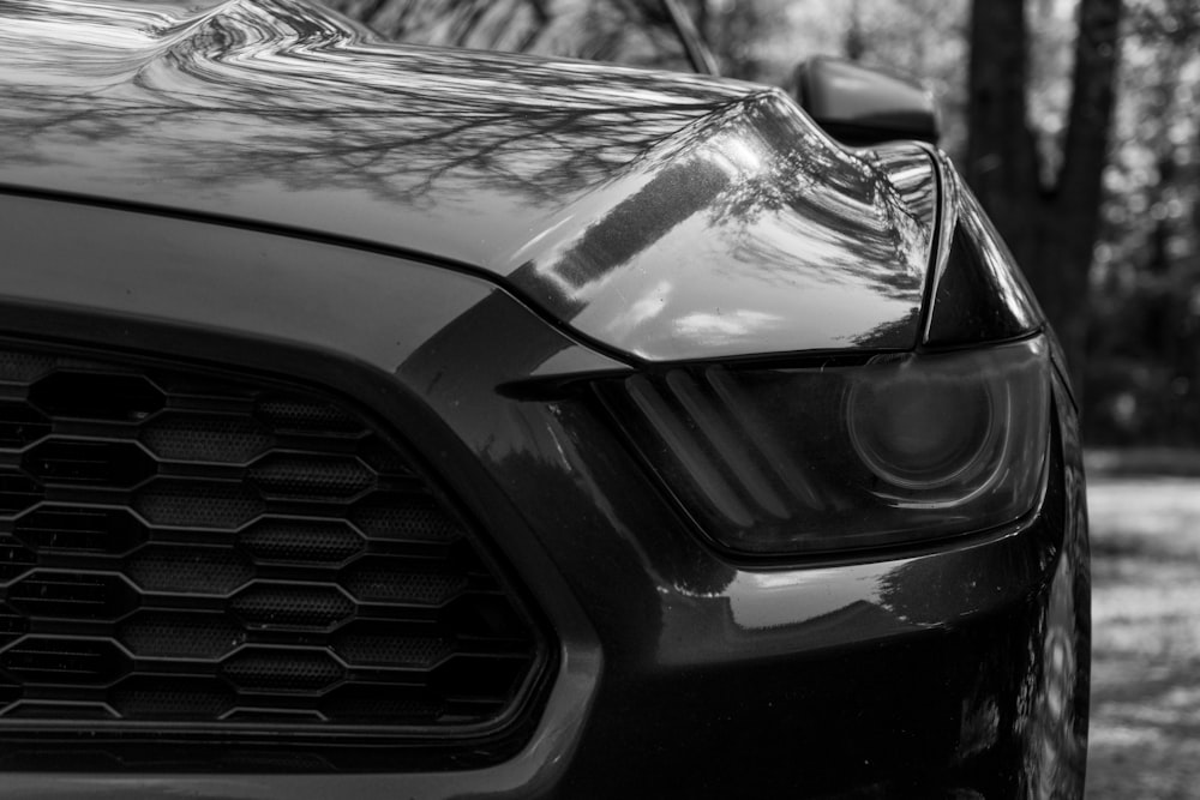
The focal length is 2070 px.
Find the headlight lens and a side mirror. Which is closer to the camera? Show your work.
Headlight lens: pixel (847, 446), depth ~ 197.7 cm
Side mirror: pixel (864, 102), depth ~ 311.3 cm
Comparison: 197.7 < 311.3
Answer: headlight lens
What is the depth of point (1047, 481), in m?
2.034
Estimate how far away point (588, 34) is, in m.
3.558
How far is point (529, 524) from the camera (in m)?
1.905
